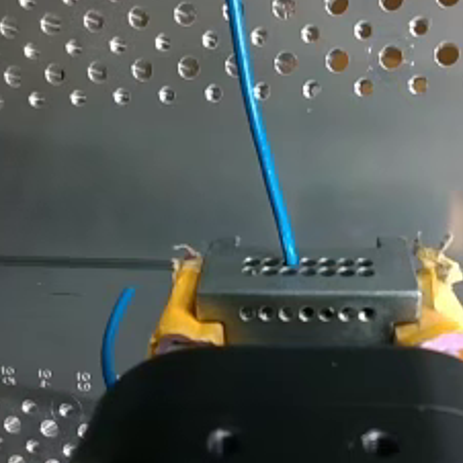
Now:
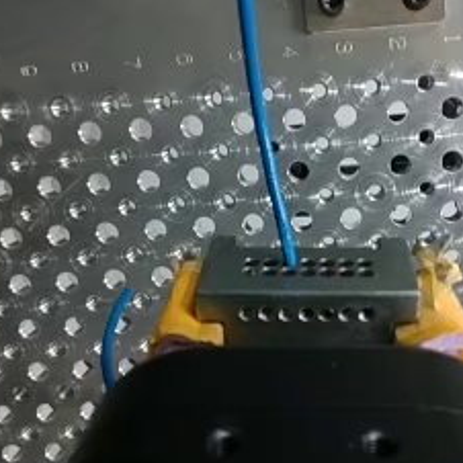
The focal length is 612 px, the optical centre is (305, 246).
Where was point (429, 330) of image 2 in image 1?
moved
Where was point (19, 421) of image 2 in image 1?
out of view
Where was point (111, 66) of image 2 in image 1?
out of view
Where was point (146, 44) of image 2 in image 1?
out of view
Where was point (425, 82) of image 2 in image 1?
out of view
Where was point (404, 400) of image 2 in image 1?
on the gripper
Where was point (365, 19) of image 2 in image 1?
out of view
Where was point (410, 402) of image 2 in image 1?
on the gripper
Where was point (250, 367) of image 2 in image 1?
on the gripper
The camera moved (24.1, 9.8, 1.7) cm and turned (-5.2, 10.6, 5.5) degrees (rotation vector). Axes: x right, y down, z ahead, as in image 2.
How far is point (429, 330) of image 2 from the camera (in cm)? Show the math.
Same point in image 1: it moved, so can't triangulate
Estimated depth ≈ 12.1 cm
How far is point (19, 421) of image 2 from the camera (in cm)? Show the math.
Same point in image 1: out of view, so can't triangulate
Estimated depth ≈ 28.0 cm
